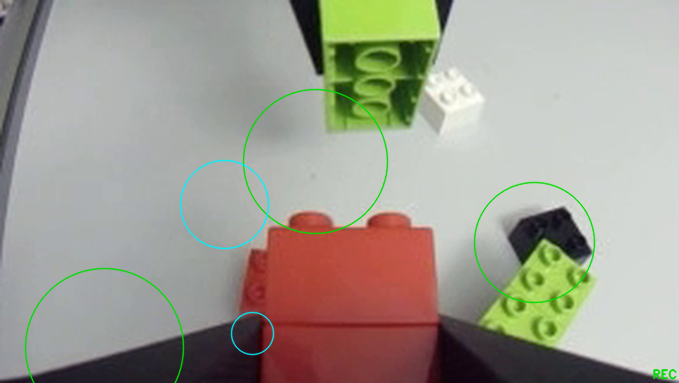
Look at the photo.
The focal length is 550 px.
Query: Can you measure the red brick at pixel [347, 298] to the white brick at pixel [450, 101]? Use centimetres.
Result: 23.2
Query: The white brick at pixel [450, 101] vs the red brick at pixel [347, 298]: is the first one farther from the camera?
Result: Yes
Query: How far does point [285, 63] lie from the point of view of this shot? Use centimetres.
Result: 35.1
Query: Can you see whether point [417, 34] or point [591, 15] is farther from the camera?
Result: point [591, 15]
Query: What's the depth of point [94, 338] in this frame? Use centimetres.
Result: 22.8
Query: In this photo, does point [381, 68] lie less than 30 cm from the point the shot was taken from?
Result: Yes
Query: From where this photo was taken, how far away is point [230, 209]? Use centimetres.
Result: 27.9
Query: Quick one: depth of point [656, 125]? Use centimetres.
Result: 35.6
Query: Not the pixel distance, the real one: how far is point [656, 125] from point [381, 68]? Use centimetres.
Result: 30.4
